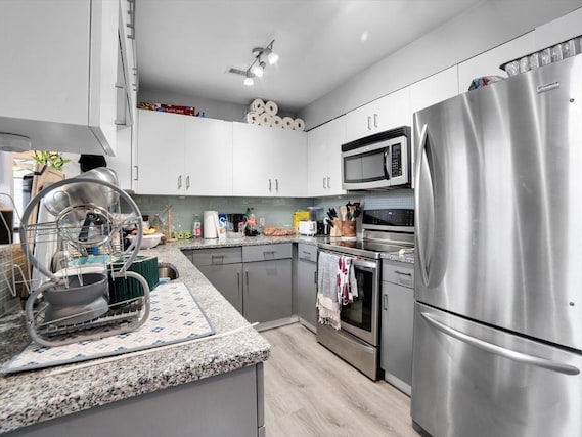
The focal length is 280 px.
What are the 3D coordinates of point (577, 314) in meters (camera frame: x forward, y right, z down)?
(0.98, 0.99, 0.33)

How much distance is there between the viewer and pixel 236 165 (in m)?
3.11

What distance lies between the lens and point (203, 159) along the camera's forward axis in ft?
9.66

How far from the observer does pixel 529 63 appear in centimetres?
131

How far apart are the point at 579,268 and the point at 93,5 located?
1565mm

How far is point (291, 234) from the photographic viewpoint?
342 centimetres

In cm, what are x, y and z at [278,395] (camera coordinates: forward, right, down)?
(188, -8, 118)

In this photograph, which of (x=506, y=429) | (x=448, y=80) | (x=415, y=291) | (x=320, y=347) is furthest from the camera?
(x=320, y=347)

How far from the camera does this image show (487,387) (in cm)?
120

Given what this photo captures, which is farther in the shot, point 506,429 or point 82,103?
point 506,429

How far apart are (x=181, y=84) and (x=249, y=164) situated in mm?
1046

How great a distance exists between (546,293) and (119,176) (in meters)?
2.48

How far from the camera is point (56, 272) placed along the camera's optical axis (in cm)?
92

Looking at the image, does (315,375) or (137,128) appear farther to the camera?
(137,128)

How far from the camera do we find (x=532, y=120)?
107 cm

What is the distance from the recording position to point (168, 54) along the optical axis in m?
2.34

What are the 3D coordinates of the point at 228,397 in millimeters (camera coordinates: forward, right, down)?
(643, -143, 409)

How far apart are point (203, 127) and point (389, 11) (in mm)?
1941

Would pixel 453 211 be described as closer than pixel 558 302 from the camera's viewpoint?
No

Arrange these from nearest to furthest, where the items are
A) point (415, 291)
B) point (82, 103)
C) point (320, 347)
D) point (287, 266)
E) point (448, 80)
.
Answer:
point (82, 103)
point (415, 291)
point (448, 80)
point (320, 347)
point (287, 266)

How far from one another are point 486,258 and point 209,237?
2.57 m

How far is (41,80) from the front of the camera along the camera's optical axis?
1.72 ft

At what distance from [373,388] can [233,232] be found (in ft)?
6.90
